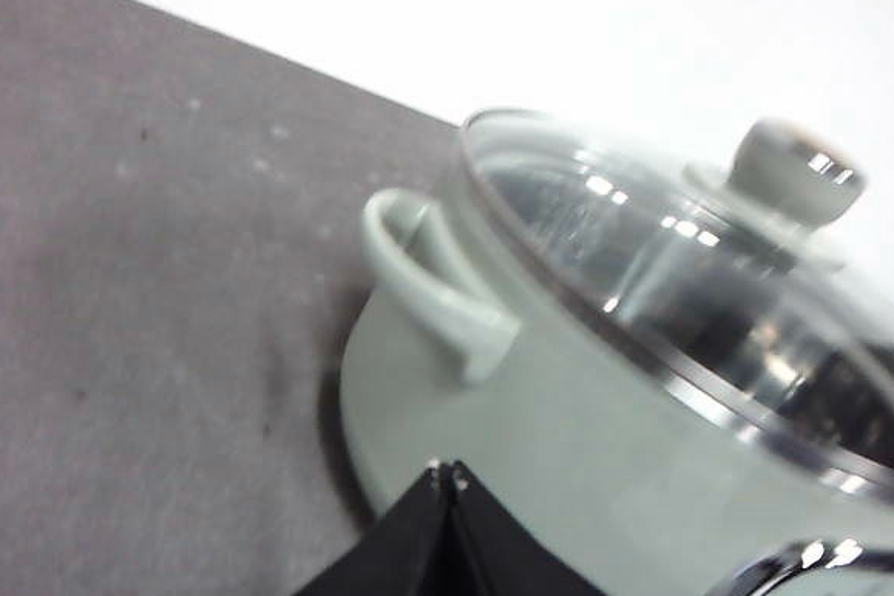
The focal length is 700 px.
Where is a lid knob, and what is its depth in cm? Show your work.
Location: (783, 169)
Endpoints: (739, 145), (850, 204)
Size in the image = √((850 - 739)² + (204 - 145)²) = 126 px
Real size ≈ 4.5 cm
Distance from the camera = focal length × real size / size in the image = 700 × 4.5 / 126 = 25.0 cm
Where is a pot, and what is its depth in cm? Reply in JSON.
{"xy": [618, 326], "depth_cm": 19.6}
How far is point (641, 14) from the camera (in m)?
0.77
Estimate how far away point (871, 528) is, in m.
0.20
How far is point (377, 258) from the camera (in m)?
0.21
